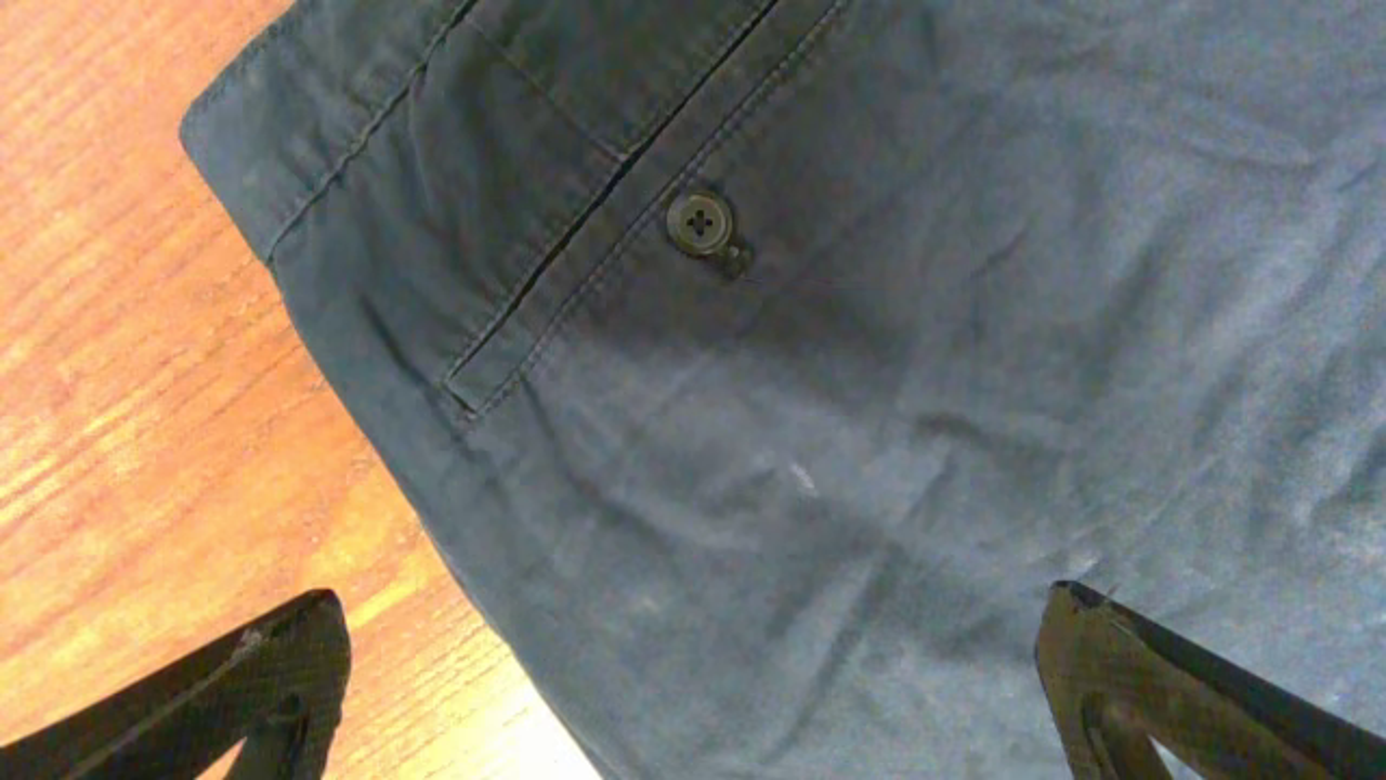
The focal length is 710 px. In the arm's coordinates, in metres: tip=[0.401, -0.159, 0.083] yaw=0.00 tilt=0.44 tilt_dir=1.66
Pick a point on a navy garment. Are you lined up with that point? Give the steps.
Navy garment: at (763, 475)
Spot straight below the gripper: (700, 537)
Gap right in the image ≈ 0.015 m
Gap up in the image ≈ 0.016 m
Image right, in the arm's axes = (cos(yaw), sin(yaw)) = (cos(0.00), sin(0.00)) = (1.000, 0.000)
Image up, in the arm's axes = (-sin(yaw), cos(yaw)) = (0.000, 1.000)
Move = gap right * image right + gap up * image up = 0.015 * (1.000, 0.000) + 0.016 * (0.000, 1.000) = (0.015, 0.016) m
New position = tip + move = (0.401, -0.159) + (0.015, 0.016) = (0.416, -0.143) m
Length of the move = sqrt(0.015^2 + 0.016^2) = 0.022 m
Lined up (within 0.02 m)? 0.022 >= 0.02, so no
